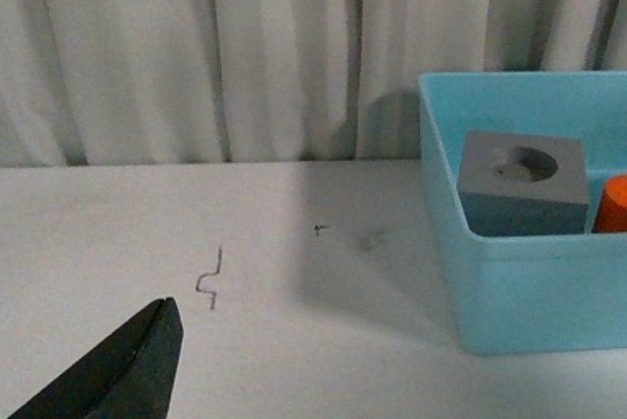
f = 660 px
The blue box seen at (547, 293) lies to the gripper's right.
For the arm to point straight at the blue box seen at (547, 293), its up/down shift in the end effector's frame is 19cm down.
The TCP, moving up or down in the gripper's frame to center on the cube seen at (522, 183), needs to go 17cm down.
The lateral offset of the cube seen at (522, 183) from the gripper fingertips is 9cm right.
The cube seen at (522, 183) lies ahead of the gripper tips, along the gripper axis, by 31cm.
